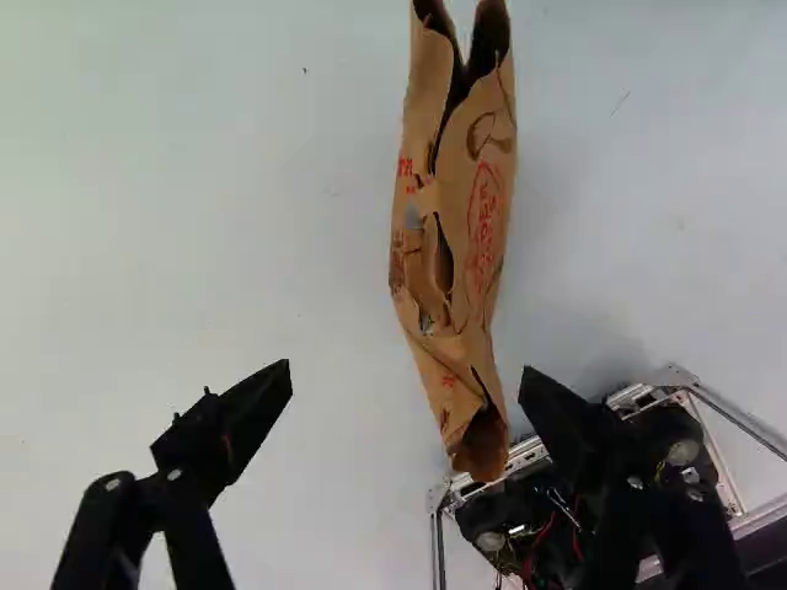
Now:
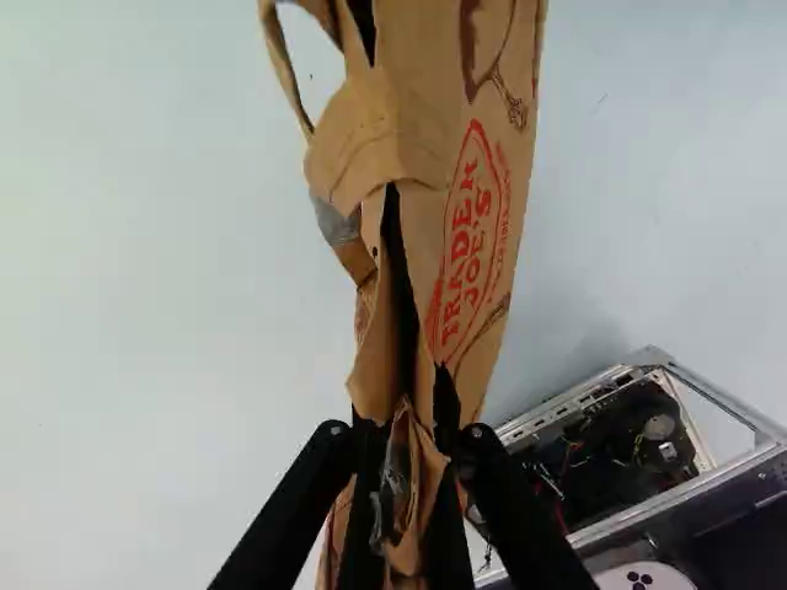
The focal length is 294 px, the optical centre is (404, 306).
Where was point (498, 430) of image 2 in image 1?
[512, 452]
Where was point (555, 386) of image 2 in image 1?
hidden
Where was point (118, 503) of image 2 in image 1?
hidden
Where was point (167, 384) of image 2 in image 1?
[155, 401]
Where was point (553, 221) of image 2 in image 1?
[570, 230]
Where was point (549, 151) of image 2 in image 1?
[566, 154]
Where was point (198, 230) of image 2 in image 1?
[183, 239]
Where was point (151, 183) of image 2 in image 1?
[131, 189]
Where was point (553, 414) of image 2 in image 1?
hidden
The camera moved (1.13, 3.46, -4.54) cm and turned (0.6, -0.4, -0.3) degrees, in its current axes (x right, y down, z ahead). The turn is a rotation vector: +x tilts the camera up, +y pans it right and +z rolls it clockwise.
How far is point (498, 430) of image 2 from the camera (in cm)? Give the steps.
In image 1: (512, 452)
Lens distortion: small
Without the rotation = (512, 452) rotated by (-0.6, 0.4, 0.3) degrees = (514, 457)
Disparity in y = 457 − 430 = 27 px
Pixels from centre = 457 − 306 = 151 px
Depth = (focal length × move down − pixels from centre × move ahead) ÷ disparity = (294 × 3.46 − 151 × (-4.54)) ÷ 27 = (1017.24 − (-685.54)) ÷ 27 = 1702.78 ÷ 27 = 63.1 cm
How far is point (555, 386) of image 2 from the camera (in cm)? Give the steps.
In image 1: hidden, so can't triangulate
Depth ≈ 65.2 cm
